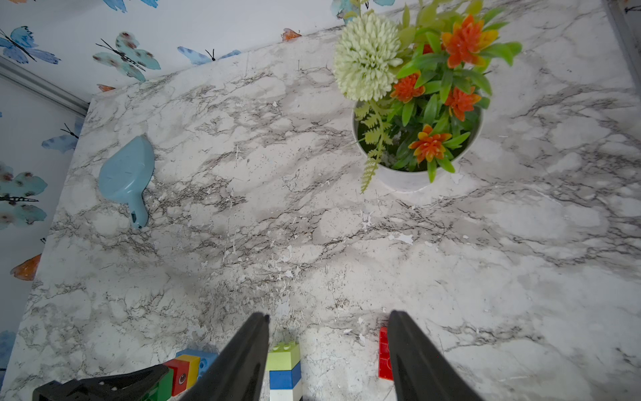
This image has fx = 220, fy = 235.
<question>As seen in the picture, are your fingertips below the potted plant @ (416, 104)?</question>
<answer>Yes.</answer>
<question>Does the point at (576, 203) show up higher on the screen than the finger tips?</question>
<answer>Yes.</answer>
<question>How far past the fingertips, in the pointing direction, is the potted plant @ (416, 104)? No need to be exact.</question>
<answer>It's 16 cm.</answer>
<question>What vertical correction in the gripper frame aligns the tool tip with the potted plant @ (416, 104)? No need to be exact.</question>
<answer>Move 7 cm up.</answer>
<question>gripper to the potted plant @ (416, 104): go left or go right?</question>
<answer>Easy: right.</answer>
